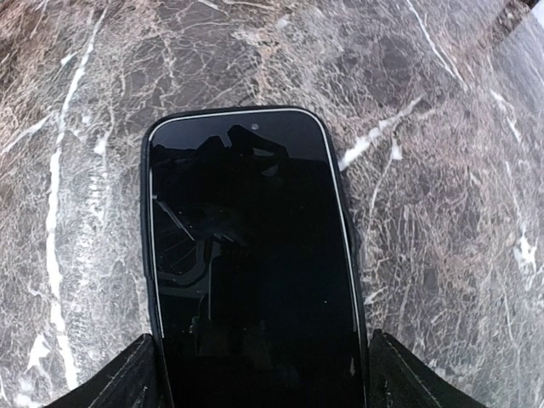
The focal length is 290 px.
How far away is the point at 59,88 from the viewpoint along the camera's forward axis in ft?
0.399

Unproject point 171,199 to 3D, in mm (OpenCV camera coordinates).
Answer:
(-36, -2, 108)

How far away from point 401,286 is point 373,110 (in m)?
0.087

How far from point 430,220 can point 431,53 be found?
124 mm

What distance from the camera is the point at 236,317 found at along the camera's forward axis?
98 mm

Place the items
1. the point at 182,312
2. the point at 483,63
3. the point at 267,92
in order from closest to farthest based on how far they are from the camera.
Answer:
the point at 182,312 < the point at 267,92 < the point at 483,63

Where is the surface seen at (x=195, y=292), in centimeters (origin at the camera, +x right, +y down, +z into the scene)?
(-2.5, 3.2, 9.9)

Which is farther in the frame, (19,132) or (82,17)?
(82,17)

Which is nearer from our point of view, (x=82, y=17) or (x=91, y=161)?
(x=91, y=161)

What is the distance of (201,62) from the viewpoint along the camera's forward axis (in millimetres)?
134

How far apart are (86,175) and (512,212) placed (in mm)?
231

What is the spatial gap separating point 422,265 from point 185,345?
0.347ft

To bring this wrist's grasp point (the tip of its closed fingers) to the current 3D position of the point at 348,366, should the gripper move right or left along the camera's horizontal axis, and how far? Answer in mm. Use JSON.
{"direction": "right", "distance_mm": 32}

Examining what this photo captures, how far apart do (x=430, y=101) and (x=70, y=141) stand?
195mm

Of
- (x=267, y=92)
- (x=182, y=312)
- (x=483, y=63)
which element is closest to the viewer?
(x=182, y=312)

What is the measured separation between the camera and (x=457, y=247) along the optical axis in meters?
0.122

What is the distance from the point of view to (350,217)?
0.389 feet

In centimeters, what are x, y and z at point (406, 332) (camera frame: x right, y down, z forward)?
(6.2, 5.6, 10.8)

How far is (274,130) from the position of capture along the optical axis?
4.62 inches

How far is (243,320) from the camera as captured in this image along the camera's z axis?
0.098 meters

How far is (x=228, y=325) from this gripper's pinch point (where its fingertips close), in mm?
16

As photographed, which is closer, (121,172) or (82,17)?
(121,172)

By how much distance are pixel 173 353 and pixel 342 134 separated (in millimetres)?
117

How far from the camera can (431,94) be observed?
14.7 cm

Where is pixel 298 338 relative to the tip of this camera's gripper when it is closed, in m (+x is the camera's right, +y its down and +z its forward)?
(0.012, -0.004, 0.004)

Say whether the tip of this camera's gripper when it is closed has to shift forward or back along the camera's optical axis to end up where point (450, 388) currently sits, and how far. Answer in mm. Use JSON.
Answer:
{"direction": "back", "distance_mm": 39}

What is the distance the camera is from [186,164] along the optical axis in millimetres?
112
